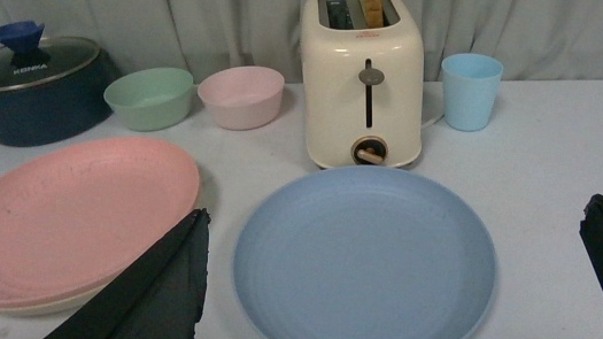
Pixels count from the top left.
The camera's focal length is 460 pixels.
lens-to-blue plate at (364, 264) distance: 16 inches
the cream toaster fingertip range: 14 inches
